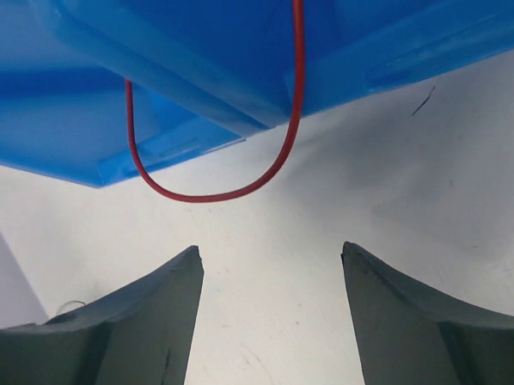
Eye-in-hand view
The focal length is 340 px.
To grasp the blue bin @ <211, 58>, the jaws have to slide left.
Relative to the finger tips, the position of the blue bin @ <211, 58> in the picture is higher.
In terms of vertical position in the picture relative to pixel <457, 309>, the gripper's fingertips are further up.
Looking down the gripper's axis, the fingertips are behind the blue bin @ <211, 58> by 0.8 centimeters.
